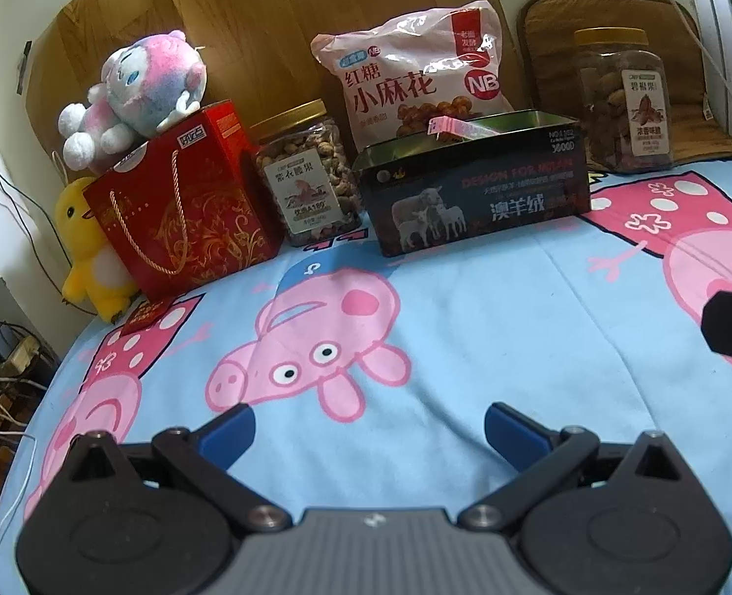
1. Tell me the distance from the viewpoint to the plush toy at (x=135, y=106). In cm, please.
32.1 centimetres
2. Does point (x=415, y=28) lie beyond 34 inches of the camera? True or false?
False
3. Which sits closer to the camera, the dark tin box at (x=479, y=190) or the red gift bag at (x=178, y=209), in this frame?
The dark tin box
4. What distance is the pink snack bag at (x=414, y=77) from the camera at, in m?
0.368 metres
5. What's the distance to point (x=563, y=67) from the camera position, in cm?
38.4 centimetres
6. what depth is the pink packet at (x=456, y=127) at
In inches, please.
13.9 inches
